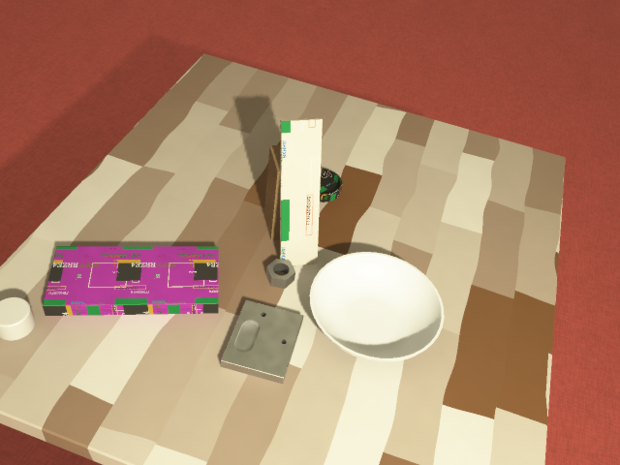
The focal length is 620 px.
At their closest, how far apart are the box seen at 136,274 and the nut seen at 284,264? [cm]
6.0

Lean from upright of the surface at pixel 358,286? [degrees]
60

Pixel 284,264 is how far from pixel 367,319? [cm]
12.5

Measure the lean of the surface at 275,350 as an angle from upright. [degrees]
90

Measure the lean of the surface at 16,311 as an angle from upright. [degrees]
90

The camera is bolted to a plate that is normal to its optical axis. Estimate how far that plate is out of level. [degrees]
44

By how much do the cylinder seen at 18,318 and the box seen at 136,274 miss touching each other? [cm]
1.2

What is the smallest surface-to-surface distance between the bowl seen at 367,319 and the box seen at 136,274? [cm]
10.8

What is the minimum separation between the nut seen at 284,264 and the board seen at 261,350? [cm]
4.0

